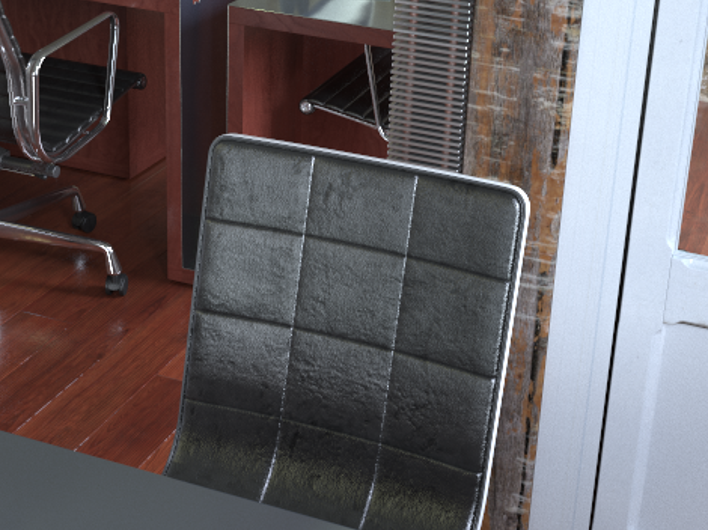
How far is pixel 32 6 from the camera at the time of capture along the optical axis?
12.5ft

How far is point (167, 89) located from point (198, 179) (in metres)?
0.27

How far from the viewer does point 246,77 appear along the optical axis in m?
3.05

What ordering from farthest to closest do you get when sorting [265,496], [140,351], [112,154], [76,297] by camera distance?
[112,154]
[76,297]
[140,351]
[265,496]

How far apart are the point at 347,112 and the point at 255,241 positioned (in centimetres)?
146

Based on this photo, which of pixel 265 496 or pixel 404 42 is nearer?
pixel 265 496

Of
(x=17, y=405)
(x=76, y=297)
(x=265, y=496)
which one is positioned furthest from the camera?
(x=76, y=297)

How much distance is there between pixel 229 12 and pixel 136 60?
0.88 metres

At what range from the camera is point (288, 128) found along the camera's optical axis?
3.35m

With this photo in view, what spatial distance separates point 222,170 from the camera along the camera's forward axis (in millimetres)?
1731

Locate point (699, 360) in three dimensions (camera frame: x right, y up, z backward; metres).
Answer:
(0.51, -0.14, -1.96)

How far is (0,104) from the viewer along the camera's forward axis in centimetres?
291

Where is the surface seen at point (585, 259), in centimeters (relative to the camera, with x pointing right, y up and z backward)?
(34, 1, -195)

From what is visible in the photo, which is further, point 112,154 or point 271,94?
point 112,154

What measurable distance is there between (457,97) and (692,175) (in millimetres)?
349

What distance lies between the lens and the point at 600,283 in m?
1.95

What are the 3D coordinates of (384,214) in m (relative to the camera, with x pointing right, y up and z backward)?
(0.04, 0.06, -1.67)

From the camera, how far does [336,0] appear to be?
3.05 m

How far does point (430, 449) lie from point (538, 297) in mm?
388

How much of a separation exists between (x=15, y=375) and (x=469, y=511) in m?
1.53

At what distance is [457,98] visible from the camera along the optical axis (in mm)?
1916

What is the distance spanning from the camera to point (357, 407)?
173 cm

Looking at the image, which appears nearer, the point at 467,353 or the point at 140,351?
the point at 467,353
